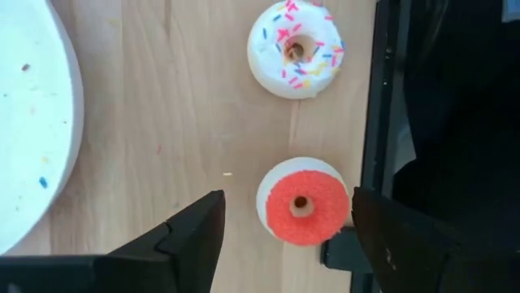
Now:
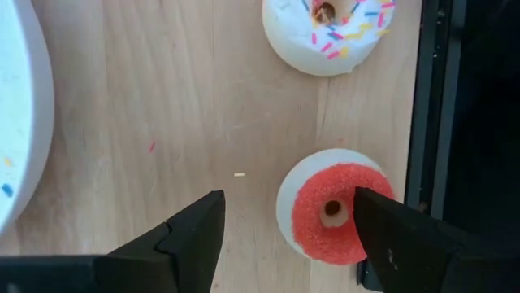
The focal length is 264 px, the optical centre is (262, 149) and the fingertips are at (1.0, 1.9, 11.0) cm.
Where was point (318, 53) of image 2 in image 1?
[287, 84]
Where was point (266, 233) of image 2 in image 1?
[248, 221]
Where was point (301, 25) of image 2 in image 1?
[274, 64]
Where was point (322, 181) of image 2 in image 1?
[291, 182]
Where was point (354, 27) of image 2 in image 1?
[315, 65]
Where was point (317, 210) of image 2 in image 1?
[287, 204]
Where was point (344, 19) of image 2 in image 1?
[308, 57]
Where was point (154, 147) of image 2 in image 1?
[160, 151]
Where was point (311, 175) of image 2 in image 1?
[283, 177]
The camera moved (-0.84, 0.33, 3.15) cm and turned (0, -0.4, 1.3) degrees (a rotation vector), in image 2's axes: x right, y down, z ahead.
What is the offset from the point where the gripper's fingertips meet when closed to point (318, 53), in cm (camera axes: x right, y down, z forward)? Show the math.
Same point in image 1: (287, 84)
Lens distortion: small
Without the rotation = (287, 84) rotated by (0, 0.4, -1.3) degrees = (287, 83)
Shift in x = 287 - 318 = -31 px
Pixels from centre = 287 - 262 = 25 px
Depth = (focal length × move right - pixels from centre × move ahead) / shift = (264 × (-0.84) - 25 × 3.15) / (-31) = (-221.76 - 78.75) / (-31) = -300.51 / (-31) = 9.7 cm
Right of the camera = (x - centre x) × depth / focal length = (318 - 262) × 9.7 / 264 = 2.1 cm
Down from the camera = (y - centre y) × depth / focal length = (53 - 149) × 9.7 / 264 = -3.5 cm
From the fingertips = (right, down, depth) - fingertips = (2.1, -3.5, 9.7) - (1.0, 1.9, 11.0) = (1.1, -5.4, -1.3) cm
Is that point where the fingertips would close? no
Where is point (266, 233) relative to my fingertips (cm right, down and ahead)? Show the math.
Same point in image 1: (248, 221)
Lens distortion: small
Without the rotation = (248, 221) rotated by (0, 0.4, -1.3) degrees = (251, 221)
Shift in x = 251 - 266 = -15 px
Pixels from centre = 251 - 262 = -11 px
Depth = (focal length × move right - pixels from centre × move ahead) / shift = (264 × (-0.84) - (-11) × 3.15) / (-15) = (-221.76 - (-34.65)) / (-15) = -187.11 / (-15) = 12.5 cm
Right of the camera = (x - centre x) × depth / focal length = (266 - 262) × 12.5 / 264 = 0.2 cm
Down from the camera = (y - centre y) × depth / focal length = (233 - 149) × 12.5 / 264 = 4.0 cm
From the fingertips = (right, down, depth) - fingertips = (0.2, 4.0, 12.5) - (1.0, 1.9, 11.0) = (-0.8, 2.1, 1.5) cm
Is that point where the fingertips would close? no
